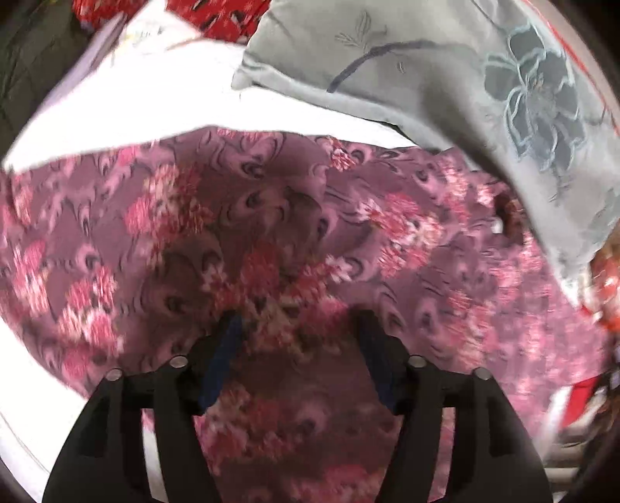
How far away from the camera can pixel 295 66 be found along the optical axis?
0.167m

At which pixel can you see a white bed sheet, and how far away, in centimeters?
[147, 101], 16.4 centimeters

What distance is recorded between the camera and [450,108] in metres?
0.149

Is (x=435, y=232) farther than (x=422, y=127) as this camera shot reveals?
No

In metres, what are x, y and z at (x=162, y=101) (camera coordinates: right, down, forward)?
(-0.132, -0.147, 0.166)

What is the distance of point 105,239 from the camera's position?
104 mm

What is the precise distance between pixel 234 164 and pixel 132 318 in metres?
0.104

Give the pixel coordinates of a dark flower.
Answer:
(503, 79)

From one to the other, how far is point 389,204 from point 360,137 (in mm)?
92

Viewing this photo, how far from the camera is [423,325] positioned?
0.120m

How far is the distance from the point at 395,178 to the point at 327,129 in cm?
8.1

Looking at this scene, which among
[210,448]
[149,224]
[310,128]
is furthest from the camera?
[310,128]

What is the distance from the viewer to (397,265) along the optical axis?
0.406 ft

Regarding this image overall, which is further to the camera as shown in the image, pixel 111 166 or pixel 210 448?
pixel 111 166

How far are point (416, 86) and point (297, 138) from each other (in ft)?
0.401

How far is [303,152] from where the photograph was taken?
0.447 feet

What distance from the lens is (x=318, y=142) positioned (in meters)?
0.141

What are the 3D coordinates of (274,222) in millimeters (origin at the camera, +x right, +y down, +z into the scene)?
(-14, -17, 125)

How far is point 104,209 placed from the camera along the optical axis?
110mm
